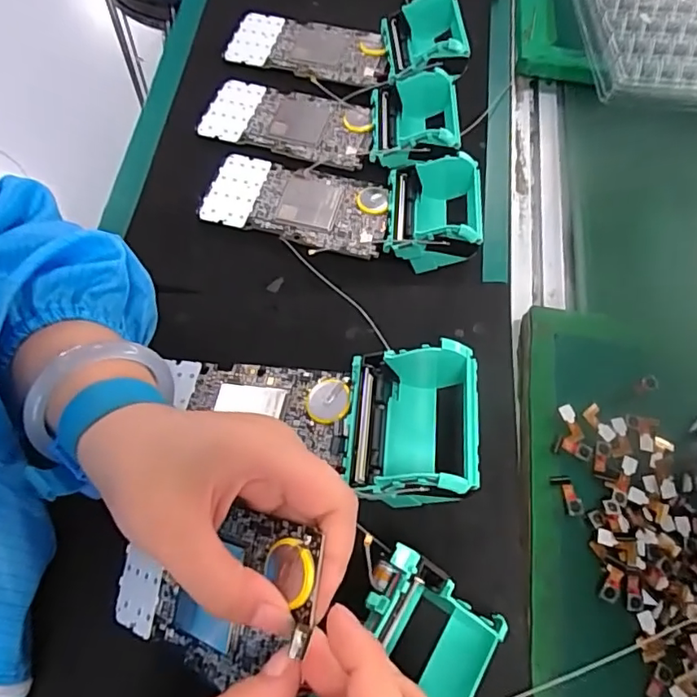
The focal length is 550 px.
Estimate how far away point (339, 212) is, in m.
0.353
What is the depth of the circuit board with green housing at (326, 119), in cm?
40.4
